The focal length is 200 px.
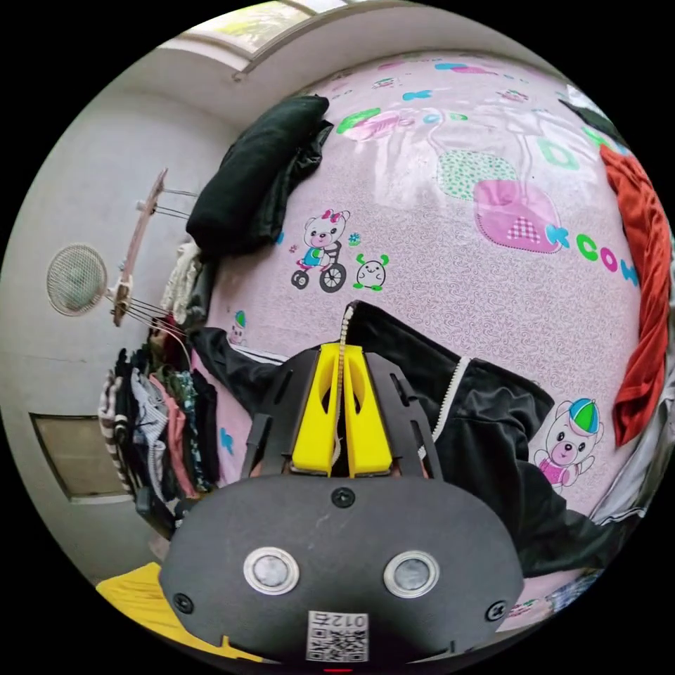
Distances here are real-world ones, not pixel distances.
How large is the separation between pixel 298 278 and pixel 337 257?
95 millimetres

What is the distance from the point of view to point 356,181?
317 millimetres

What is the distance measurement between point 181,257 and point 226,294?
32.5 cm

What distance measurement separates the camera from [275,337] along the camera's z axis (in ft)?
1.332

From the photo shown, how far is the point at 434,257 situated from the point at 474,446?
239mm

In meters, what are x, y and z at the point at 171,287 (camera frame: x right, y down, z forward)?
(-0.684, -0.224, 0.616)

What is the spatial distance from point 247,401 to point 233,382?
0.191 feet

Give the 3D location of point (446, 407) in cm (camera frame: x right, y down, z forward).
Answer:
(12.4, 7.4, 20.3)

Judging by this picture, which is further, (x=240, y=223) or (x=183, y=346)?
(x=183, y=346)

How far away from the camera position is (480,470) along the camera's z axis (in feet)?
0.497

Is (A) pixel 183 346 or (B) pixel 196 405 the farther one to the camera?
(A) pixel 183 346

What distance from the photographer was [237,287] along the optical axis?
1.717 feet

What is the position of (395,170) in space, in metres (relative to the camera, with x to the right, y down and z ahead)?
(0.102, -0.316, 0.272)

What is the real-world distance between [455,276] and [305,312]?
25.8cm

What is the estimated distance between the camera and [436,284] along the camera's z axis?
238 mm

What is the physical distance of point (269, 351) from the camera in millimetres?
415

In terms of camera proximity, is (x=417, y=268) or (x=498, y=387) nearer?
(x=498, y=387)

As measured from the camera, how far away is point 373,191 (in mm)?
296

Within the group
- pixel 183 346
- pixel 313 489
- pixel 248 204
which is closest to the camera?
pixel 313 489

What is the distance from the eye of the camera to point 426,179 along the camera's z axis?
0.243 meters

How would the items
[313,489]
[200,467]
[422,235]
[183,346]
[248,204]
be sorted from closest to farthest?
[313,489] < [422,235] < [248,204] < [200,467] < [183,346]

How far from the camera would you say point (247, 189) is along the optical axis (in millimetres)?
338

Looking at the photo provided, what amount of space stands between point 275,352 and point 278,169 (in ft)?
1.476
